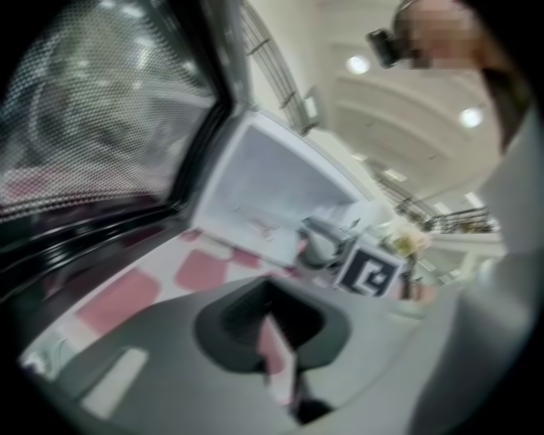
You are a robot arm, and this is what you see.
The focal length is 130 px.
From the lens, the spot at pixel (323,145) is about 227.7 cm away.
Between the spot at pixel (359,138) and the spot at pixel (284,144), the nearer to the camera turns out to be the spot at pixel (284,144).
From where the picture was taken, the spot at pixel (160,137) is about 8.3 cm away.
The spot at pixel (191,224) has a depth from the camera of 20.2 cm.
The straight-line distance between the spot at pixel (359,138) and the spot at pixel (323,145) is 185.8 cm.
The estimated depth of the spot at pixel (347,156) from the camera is 213.5 cm.
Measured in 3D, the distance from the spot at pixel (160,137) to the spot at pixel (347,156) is 281.2 cm.
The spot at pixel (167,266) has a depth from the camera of 13.6 cm.
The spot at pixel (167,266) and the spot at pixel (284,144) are 24.8 cm apart.
